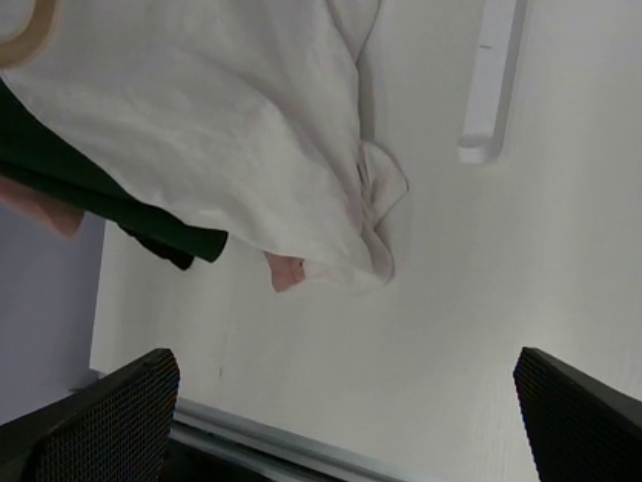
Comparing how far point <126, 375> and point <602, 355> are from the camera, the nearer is point <126, 375>.
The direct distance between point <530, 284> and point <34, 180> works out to 394 mm.
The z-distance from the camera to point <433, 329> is 522 mm.
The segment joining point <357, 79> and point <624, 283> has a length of 308 mm.
